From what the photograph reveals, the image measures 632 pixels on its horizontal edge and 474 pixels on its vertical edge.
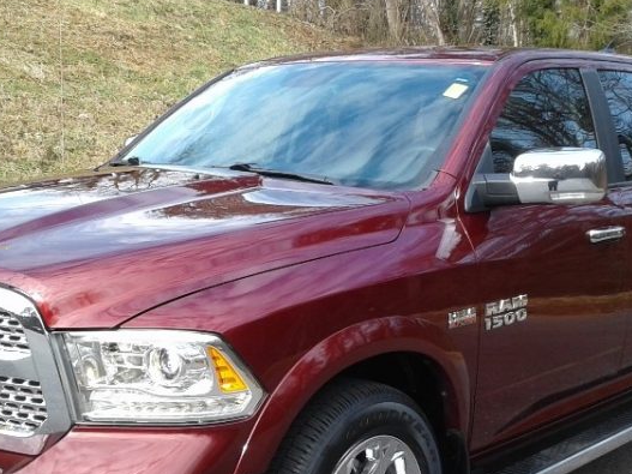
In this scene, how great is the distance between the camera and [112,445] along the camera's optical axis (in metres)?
2.66

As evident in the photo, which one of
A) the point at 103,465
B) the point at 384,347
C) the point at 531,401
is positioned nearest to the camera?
the point at 103,465

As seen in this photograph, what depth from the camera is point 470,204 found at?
3.63m

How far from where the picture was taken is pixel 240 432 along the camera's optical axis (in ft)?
8.98

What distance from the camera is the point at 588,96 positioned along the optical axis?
4.57m

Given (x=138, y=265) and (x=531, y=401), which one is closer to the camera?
(x=138, y=265)

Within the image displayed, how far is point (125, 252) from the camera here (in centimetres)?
287

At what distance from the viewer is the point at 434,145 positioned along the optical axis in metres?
3.80

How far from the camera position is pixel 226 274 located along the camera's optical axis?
2848 millimetres

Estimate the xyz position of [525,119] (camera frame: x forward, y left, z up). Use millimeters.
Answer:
(4117, -841, 471)

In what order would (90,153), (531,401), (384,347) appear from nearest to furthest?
(384,347) < (531,401) < (90,153)

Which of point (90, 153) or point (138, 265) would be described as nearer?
point (138, 265)

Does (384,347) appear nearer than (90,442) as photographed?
No

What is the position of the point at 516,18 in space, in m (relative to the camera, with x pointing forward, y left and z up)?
(19.04, -3.71, 4.03)

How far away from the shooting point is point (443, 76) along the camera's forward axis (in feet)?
13.6

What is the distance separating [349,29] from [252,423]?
85.9ft

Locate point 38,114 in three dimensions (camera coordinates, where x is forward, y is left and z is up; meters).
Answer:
(16.72, 4.48, 1.97)

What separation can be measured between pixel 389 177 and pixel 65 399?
5.03ft

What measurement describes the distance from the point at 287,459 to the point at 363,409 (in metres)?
0.30

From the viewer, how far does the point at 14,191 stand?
371 centimetres

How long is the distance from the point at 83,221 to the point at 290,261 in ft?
2.22

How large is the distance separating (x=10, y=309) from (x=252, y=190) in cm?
116

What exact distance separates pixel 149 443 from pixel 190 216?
2.74ft
